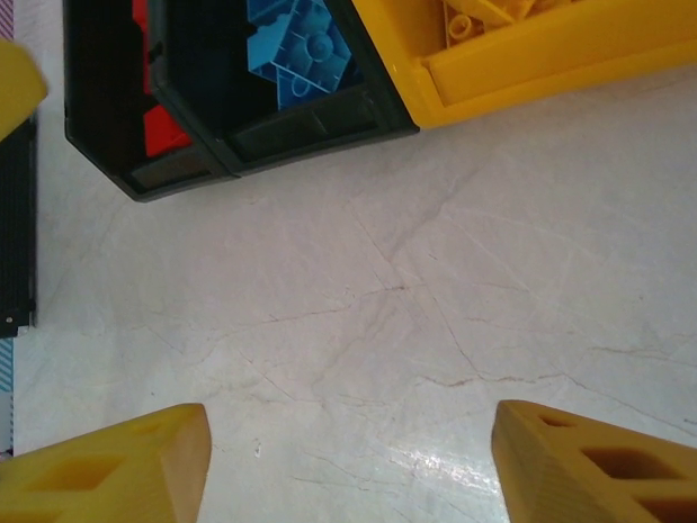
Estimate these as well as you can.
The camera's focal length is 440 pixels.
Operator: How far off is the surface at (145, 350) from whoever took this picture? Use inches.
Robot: I'd say 15.2 inches.
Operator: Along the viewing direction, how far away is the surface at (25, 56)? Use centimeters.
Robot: I'd estimate 13.0 centimeters.
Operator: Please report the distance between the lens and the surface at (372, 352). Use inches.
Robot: Depth: 9.4 inches.
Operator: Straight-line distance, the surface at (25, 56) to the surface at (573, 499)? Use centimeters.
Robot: Around 17.5 centimeters, point to point.
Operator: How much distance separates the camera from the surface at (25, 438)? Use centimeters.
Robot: The surface at (25, 438) sits about 58.0 centimeters away.
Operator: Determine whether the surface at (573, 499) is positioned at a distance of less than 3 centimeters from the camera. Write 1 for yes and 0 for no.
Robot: 0
